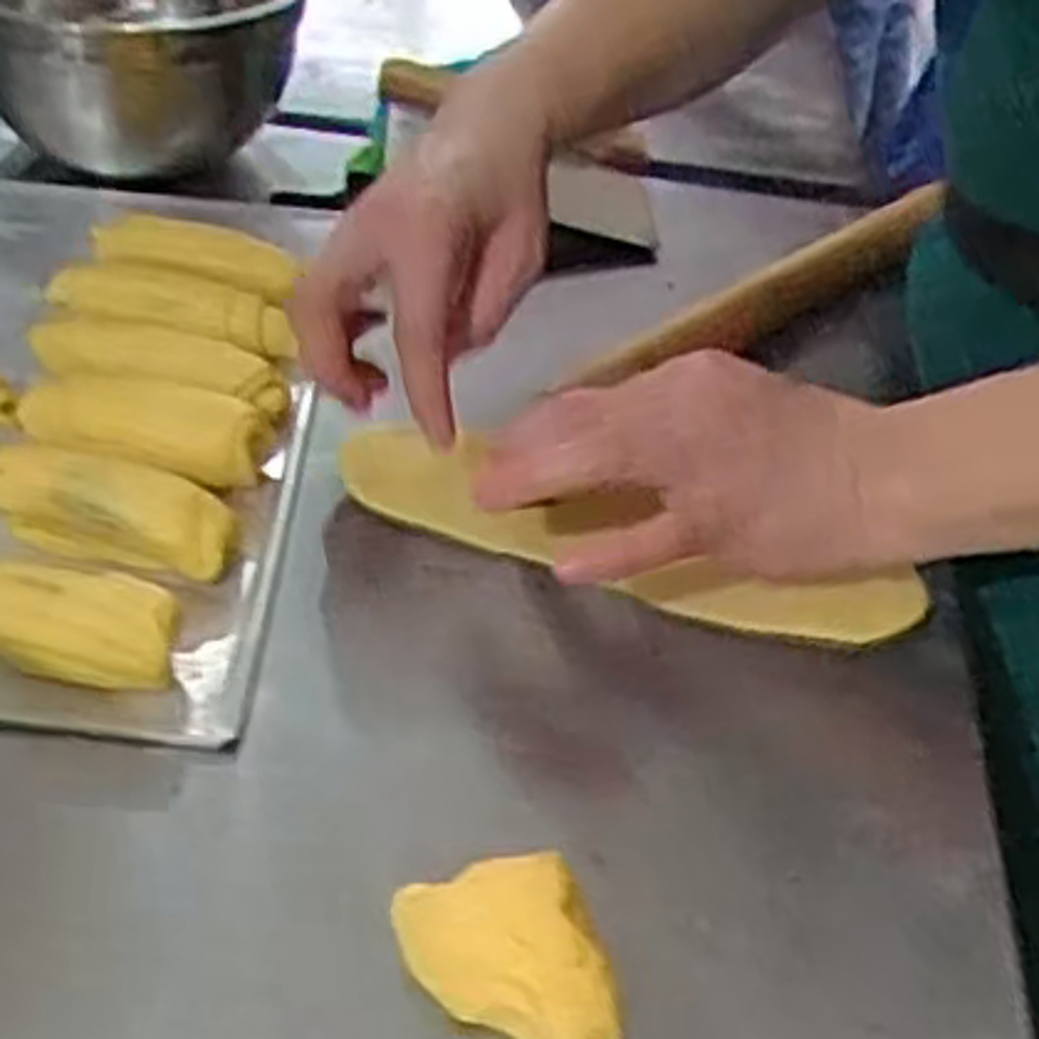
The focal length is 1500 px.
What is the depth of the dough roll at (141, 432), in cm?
58.6
